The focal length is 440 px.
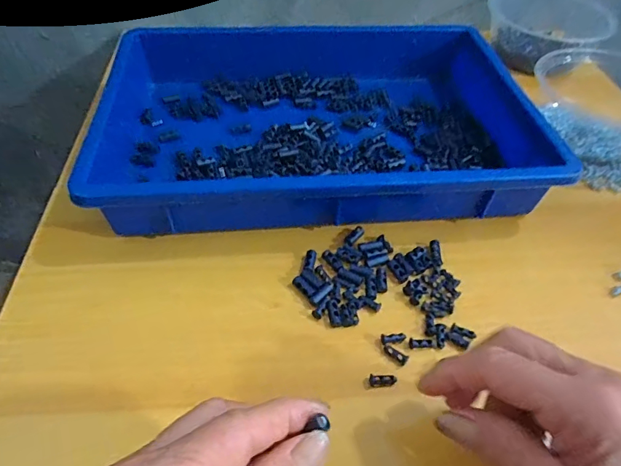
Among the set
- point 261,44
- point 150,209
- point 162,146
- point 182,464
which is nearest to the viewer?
point 182,464

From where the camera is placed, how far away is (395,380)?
277 mm

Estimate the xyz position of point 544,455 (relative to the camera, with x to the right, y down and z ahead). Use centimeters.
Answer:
(10.0, 9.5, 18.8)

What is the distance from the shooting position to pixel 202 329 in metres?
0.297

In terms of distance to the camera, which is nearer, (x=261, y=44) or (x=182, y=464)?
(x=182, y=464)

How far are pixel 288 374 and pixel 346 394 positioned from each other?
0.125ft

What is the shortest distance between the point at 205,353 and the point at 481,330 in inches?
7.36

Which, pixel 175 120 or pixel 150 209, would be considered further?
pixel 175 120

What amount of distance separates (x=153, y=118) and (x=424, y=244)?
0.285 meters

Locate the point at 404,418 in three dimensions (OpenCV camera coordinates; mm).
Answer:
(56, 110, 262)

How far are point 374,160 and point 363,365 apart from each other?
0.193 metres

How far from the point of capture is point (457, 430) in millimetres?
212

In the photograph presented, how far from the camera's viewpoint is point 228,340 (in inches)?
11.48

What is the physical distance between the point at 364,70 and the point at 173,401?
391 millimetres

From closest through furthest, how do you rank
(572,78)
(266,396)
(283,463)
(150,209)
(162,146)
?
(283,463)
(266,396)
(150,209)
(162,146)
(572,78)

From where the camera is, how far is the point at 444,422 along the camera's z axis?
0.711ft

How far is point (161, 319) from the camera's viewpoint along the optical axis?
0.301 m

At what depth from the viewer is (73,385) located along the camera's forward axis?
26.4 centimetres

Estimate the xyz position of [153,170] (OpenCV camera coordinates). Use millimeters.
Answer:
(-134, -53, 377)

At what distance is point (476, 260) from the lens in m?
0.343

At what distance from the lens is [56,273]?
1.040 ft

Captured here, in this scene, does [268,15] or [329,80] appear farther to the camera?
[268,15]
